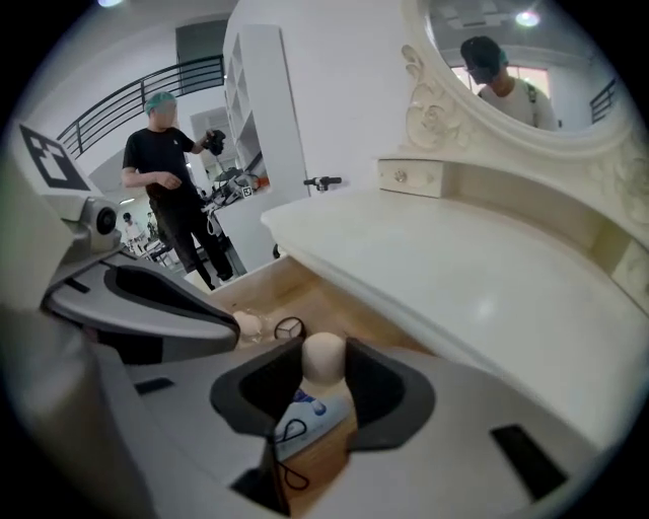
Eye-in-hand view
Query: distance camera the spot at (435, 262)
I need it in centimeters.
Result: 12.2 cm
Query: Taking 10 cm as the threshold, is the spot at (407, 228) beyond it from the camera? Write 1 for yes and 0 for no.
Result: 1
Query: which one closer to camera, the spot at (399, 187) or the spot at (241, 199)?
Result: The spot at (399, 187)
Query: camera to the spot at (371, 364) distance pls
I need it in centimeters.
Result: 7.3 cm
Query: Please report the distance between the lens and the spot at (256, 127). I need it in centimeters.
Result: 64.1 cm
